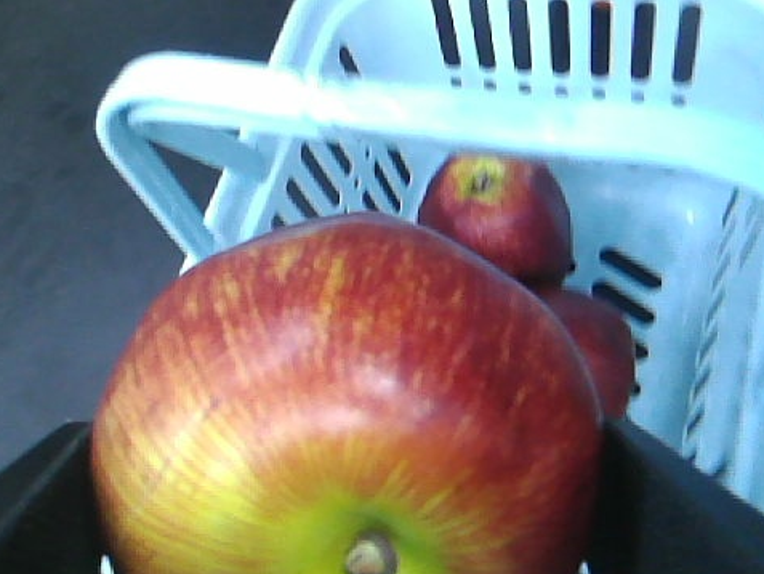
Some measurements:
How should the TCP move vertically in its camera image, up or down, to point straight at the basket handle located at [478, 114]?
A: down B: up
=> B
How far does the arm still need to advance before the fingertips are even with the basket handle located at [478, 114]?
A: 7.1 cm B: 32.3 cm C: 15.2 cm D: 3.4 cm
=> A
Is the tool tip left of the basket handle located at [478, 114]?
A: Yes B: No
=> A
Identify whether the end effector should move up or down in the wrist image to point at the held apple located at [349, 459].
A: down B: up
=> B
